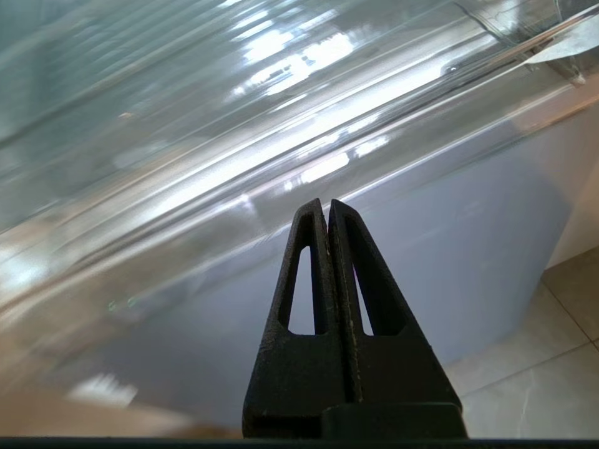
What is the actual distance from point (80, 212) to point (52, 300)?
7.7 cm

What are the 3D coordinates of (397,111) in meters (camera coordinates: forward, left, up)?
(0.330, -0.080, 0.094)

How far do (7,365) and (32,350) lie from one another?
0.099ft

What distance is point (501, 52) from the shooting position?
31.1 cm

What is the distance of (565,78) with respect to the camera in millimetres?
303

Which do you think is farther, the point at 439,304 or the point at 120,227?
the point at 439,304

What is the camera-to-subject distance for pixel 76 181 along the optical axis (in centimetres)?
30.9

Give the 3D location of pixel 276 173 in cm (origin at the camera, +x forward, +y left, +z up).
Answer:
(33.1, 2.0, 4.3)

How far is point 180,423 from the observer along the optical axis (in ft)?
1.686

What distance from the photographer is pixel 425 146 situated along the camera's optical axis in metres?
0.310

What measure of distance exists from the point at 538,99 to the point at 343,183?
0.160 meters

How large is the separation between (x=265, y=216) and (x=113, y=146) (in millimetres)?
131

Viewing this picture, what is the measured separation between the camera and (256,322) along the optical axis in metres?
0.391

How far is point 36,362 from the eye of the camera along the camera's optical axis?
12.65 inches

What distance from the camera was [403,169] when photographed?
1.010 feet

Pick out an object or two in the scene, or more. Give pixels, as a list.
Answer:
- lip [204,161]

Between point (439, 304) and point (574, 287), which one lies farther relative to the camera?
point (574, 287)

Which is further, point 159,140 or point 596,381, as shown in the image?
point 596,381
